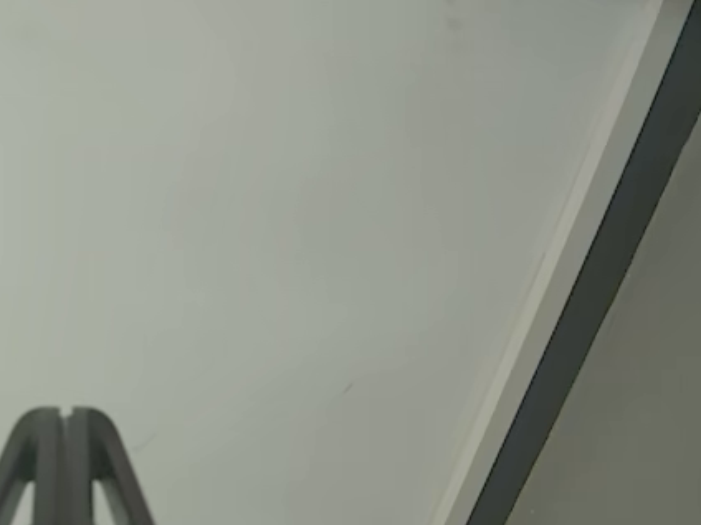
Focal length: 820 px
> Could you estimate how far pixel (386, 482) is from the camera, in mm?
about 766 mm
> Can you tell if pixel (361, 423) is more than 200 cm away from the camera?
no
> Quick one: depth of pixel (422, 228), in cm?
about 66.6 cm
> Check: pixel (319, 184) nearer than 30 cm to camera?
no
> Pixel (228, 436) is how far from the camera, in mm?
about 687 mm
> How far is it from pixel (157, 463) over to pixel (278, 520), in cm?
about 13.9 cm
